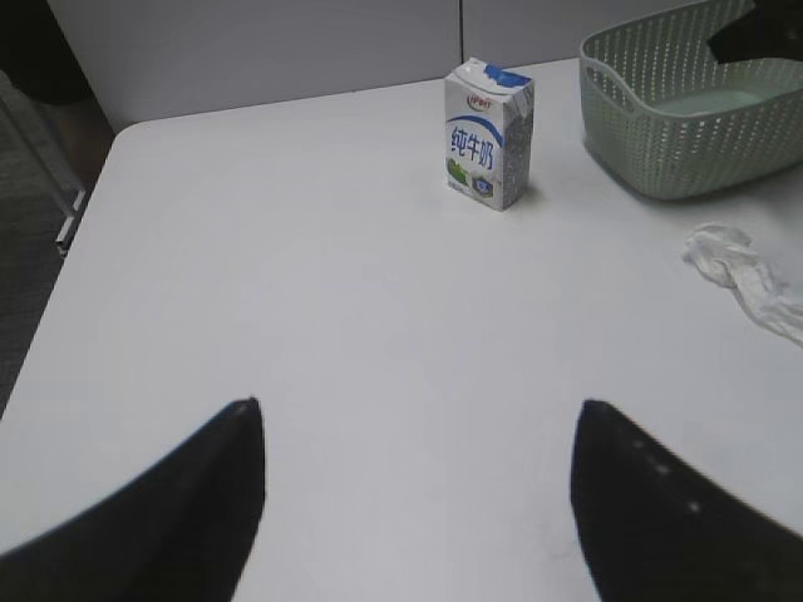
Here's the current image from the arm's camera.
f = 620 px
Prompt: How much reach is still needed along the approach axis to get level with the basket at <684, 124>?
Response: Ignoring sideways offset, the basket at <684, 124> is ahead of the fingertips along the gripper's axis by 34.2 centimetres.

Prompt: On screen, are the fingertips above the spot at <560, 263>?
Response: No.

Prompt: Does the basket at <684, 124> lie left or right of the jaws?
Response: For alignment with the basket at <684, 124>, the direction of travel is right.

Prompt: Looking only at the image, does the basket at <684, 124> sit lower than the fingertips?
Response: No.

